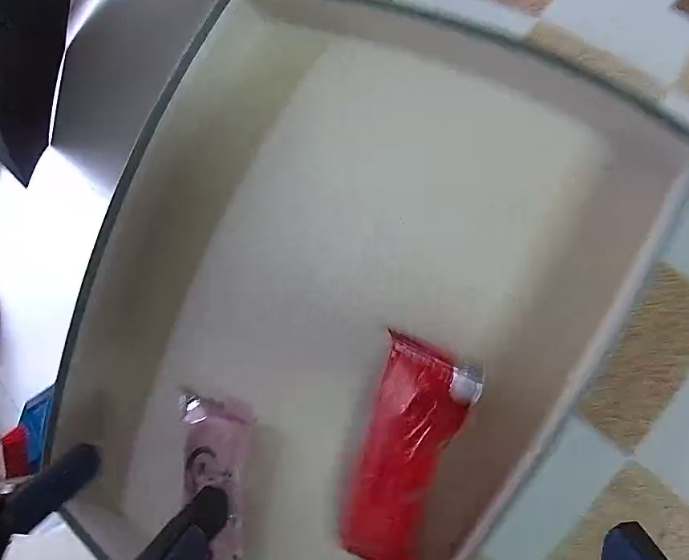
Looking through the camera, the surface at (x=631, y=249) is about 5.6 in away.
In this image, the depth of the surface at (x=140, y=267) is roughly 8.2 in.
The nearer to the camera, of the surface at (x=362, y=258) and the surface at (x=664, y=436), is the surface at (x=664, y=436).
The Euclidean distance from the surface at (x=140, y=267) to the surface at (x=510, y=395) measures 6.4 in.
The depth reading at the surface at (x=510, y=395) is 6.1 in.
